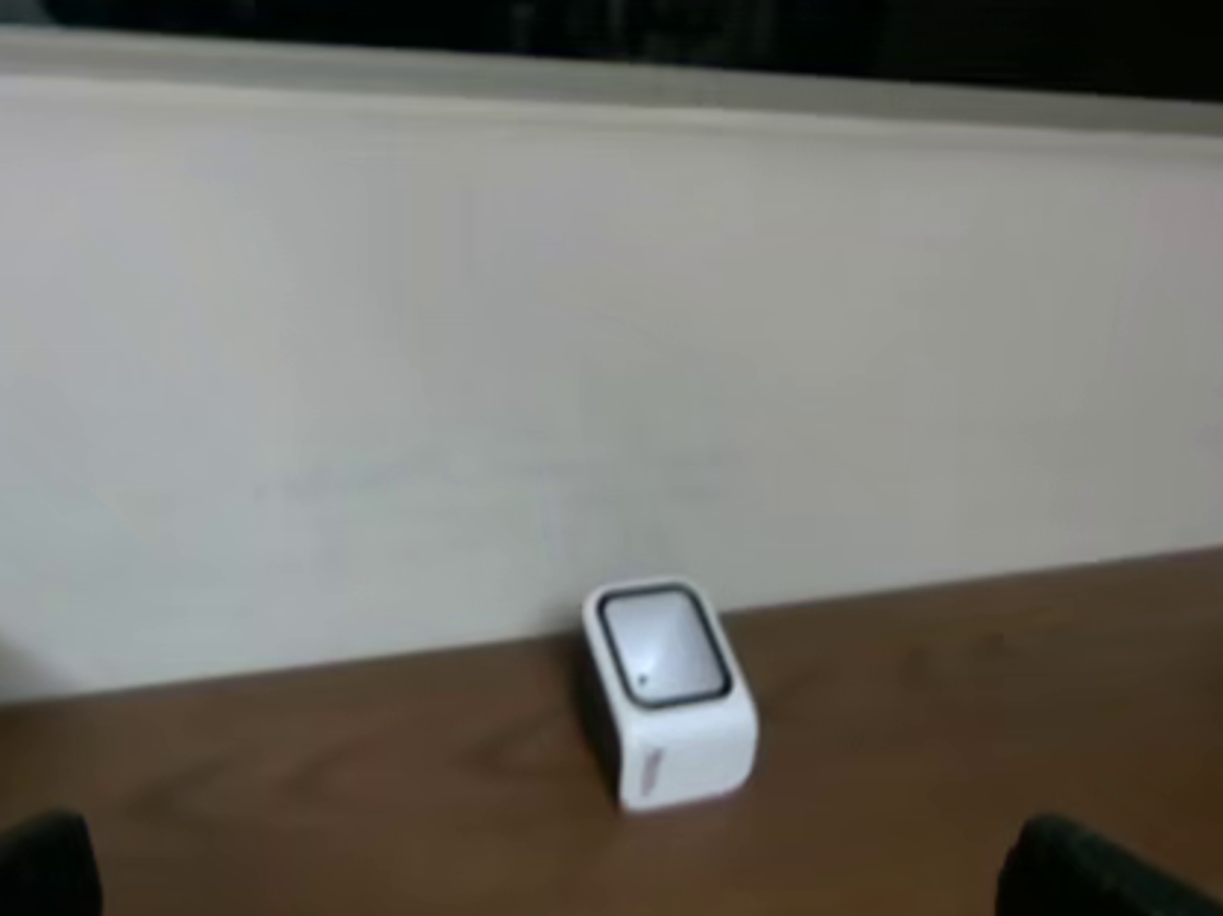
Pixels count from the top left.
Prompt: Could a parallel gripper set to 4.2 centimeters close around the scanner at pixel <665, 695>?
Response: No.

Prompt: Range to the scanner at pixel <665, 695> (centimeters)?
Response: Approximately 57.1 centimeters.

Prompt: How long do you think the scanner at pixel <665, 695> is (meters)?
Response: Approximately 0.136 meters.

